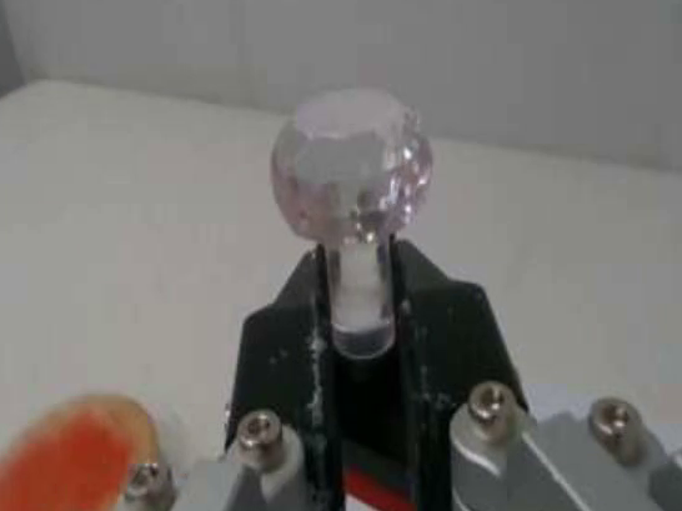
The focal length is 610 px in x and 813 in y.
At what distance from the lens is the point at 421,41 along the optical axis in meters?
0.404

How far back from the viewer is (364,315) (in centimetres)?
12.0

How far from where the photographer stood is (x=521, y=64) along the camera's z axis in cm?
37.4

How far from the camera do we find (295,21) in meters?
0.454

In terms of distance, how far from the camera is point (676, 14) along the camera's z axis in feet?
1.057

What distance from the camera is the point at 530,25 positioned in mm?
362

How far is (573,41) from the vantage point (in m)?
0.353

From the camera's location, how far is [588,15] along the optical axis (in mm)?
343

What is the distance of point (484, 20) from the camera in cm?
37.5
